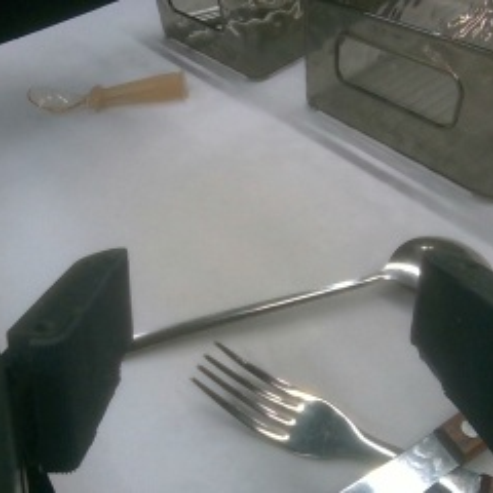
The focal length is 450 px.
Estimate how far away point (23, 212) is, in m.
0.286
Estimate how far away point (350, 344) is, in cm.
19.4
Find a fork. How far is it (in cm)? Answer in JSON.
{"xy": [284, 413], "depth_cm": 17.7}
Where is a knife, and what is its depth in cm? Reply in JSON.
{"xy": [426, 465], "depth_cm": 15.1}
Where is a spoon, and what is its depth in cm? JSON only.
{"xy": [399, 272], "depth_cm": 20.6}
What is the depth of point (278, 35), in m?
0.336
